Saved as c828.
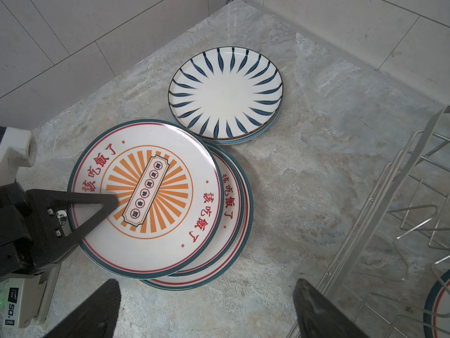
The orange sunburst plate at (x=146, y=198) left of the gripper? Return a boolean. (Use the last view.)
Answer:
true
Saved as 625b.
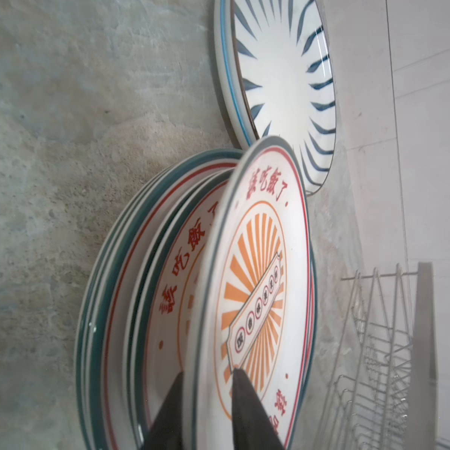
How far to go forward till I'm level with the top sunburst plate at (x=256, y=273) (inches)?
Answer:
2.2 inches
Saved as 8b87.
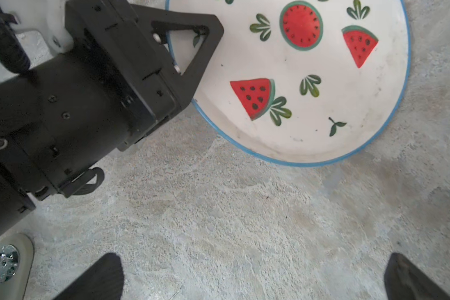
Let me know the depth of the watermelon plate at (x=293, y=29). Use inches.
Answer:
9.3 inches
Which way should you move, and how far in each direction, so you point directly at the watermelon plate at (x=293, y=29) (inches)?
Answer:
1.7 inches right; 1.6 inches up
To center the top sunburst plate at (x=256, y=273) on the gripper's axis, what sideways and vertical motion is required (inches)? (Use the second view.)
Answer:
1.1 inches right; 0.3 inches up
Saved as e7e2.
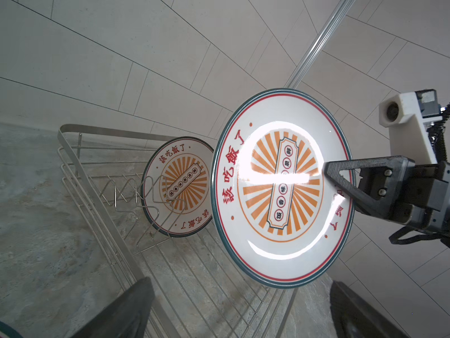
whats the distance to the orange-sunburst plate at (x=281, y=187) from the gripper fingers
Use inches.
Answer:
4.7 inches
